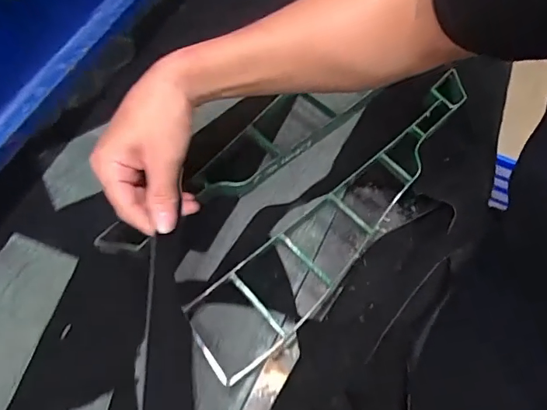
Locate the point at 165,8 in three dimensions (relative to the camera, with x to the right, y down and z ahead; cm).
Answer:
(-14.4, -26.3, 62.7)

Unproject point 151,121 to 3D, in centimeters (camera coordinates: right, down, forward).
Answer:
(-9.6, -6.5, 36.8)

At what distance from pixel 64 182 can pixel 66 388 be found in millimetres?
229

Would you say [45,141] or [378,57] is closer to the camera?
[378,57]

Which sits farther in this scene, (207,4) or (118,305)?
(207,4)

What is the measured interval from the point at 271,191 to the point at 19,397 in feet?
1.116

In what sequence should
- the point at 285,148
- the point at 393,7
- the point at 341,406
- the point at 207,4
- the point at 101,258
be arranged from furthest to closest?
the point at 207,4
the point at 285,148
the point at 101,258
the point at 341,406
the point at 393,7

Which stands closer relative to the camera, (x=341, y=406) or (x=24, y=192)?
(x=341, y=406)

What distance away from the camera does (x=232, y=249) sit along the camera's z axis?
542mm

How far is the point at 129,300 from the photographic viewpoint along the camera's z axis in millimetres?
511

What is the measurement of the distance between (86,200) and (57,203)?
3.6cm

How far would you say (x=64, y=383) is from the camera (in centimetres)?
46.9

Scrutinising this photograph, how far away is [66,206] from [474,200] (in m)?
0.469

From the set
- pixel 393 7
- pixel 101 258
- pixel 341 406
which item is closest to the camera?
pixel 393 7

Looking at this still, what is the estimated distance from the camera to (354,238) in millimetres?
579

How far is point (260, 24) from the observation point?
405mm

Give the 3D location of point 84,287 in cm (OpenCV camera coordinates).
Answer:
(-20.4, 8.9, 50.8)

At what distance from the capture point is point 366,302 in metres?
0.527

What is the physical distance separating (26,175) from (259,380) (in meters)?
0.367

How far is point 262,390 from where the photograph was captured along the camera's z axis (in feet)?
1.637

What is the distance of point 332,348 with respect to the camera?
0.510 metres

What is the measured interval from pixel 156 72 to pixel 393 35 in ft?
0.675

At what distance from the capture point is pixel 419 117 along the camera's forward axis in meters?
0.604
